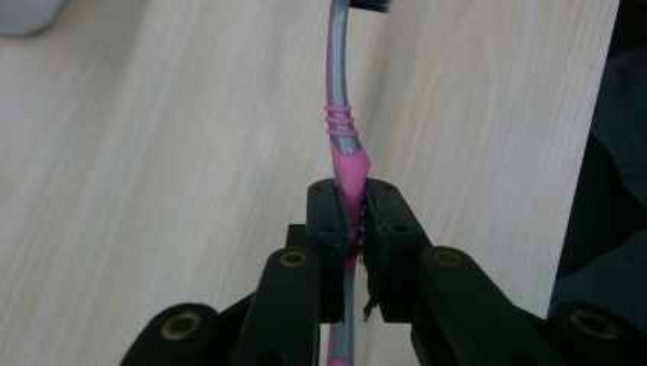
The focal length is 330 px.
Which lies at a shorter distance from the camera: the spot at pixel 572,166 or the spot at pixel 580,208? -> the spot at pixel 572,166
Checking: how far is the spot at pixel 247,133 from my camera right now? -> about 14.6 cm
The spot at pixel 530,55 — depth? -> about 15.0 cm
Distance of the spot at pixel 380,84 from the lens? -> about 14.8 cm
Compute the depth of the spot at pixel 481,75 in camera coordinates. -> about 14.9 cm
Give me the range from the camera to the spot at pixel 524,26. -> about 15.1 cm
